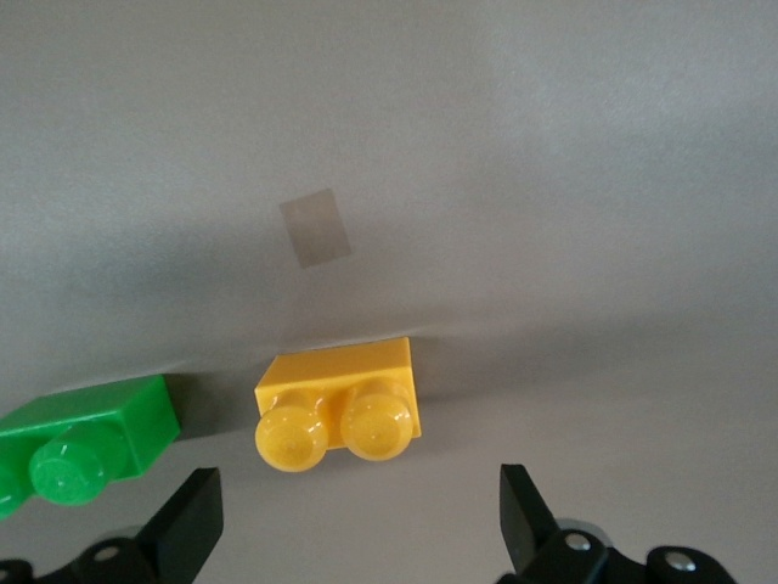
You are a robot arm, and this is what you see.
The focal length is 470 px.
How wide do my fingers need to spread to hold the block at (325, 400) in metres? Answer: Roughly 0.057 m.
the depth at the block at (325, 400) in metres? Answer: Depth: 0.184 m.
